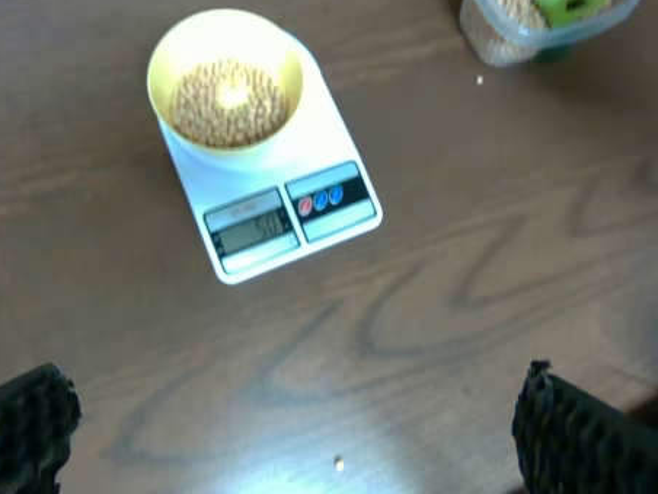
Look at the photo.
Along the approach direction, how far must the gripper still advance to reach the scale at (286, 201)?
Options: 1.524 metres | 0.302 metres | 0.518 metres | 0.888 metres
0.302 metres

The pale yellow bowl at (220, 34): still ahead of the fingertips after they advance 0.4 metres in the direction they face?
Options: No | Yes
No

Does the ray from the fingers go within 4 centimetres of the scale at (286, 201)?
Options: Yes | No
No

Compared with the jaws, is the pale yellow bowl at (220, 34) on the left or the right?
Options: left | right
left

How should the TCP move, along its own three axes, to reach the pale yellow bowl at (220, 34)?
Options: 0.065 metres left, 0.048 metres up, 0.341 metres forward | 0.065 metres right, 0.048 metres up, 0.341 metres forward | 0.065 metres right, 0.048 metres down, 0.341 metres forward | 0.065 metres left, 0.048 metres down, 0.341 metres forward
0.065 metres left, 0.048 metres up, 0.341 metres forward

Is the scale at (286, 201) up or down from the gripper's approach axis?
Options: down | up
down

